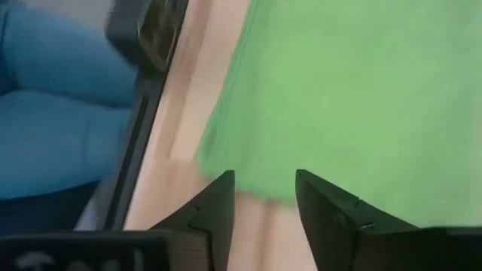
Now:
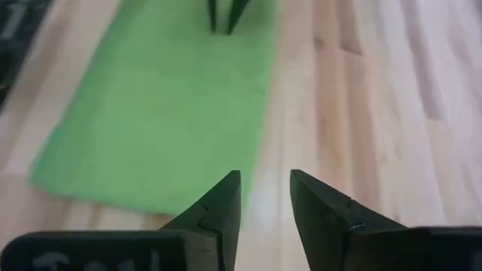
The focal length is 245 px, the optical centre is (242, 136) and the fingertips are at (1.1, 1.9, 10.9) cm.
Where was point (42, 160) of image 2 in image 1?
[208, 146]
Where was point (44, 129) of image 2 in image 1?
[204, 110]
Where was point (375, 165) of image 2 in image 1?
out of view
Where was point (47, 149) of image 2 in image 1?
[209, 133]
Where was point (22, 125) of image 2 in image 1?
[182, 106]
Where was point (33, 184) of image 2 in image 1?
[201, 172]
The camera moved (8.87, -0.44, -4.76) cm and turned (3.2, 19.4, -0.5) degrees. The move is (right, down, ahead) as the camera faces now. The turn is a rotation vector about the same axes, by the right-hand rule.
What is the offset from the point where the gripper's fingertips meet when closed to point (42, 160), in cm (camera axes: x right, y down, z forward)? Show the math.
Same point in image 1: (208, 146)
Lens distortion: small
With the camera's turn undone = (208, 146) rotated by (-3.2, -19.4, 0.5) degrees = (115, 161)
Disparity in x = 115 - 42 = 73 px
Pixels from centre = 115 - 242 = -127 px
Depth = (focal length * move right - pixels from centre * move ahead) / disparity = (245 * 8.87 - (-127) * (-4.76)) / 73 = (2173.15 - 604.52) / 73 = 1568.63 / 73 = 21.5 cm
Right of the camera ~ -17.8 cm
Down from the camera ~ 2.2 cm
From the fingertips = (right, down, depth) - fingertips = (-17.8, 2.2, 21.5) - (1.1, 1.9, 10.9) = (-18.9, 0.3, 10.6) cm
Between the fingers? no
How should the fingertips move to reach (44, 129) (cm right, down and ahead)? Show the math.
Same point in image 1: (204, 110)
Lens distortion: small
With the camera's turn undone = (204, 110) rotated by (-3.2, -19.4, 0.5) degrees = (111, 121)
Disparity in x = 111 - 44 = 67 px
Pixels from centre = 111 - 242 = -131 px
Depth = (focal length * move right - pixels from centre * move ahead) / disparity = (245 * 8.87 - (-131) * (-4.76)) / 67 = (2173.15 - 623.56) / 67 = 1549.59 / 67 = 23.1 cm
Right of the camera ~ -18.9 cm
Down from the camera ~ -0.7 cm
From the fingertips = (right, down, depth) - fingertips = (-18.9, -0.7, 23.1) - (1.1, 1.9, 10.9) = (-20.0, -2.6, 12.2) cm
Between the fingers? no
